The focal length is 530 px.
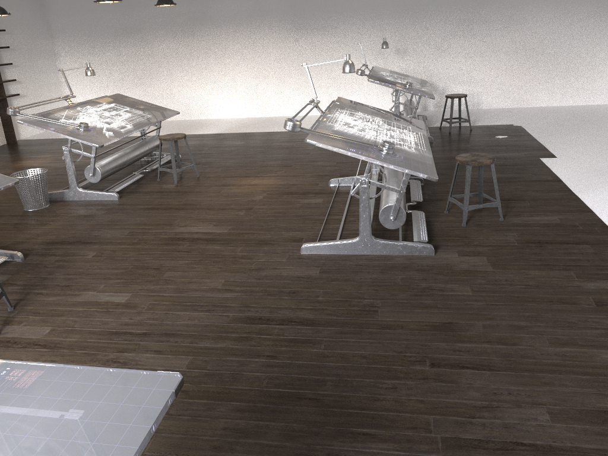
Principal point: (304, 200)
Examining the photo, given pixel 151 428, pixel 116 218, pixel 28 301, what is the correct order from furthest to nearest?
pixel 116 218
pixel 28 301
pixel 151 428

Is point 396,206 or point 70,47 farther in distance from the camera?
point 70,47

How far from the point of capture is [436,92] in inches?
375

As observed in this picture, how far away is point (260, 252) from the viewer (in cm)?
404

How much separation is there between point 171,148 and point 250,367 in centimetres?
381

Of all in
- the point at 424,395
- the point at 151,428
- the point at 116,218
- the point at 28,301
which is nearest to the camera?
the point at 151,428

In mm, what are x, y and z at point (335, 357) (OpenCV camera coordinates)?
(164, 806, 2708)

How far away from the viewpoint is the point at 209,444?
2191 mm

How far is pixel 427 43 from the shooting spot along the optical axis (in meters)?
9.29

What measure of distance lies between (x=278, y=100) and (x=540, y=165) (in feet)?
18.0

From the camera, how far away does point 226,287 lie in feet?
11.5

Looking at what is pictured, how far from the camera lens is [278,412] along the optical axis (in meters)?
2.35

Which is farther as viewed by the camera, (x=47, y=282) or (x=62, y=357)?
(x=47, y=282)

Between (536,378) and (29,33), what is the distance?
1042 cm

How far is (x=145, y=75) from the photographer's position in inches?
408

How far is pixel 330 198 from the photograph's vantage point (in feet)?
17.0

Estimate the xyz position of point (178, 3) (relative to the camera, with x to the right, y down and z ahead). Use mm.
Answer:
(-2342, -3667, 9805)

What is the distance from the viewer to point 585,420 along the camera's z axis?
7.18 feet

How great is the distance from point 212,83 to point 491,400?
8.86 meters

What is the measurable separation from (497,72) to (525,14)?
101cm

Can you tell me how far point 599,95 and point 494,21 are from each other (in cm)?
223

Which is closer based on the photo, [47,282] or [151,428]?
[151,428]

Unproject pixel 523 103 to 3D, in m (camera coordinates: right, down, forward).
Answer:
(3.91, -1.72, 9.34)
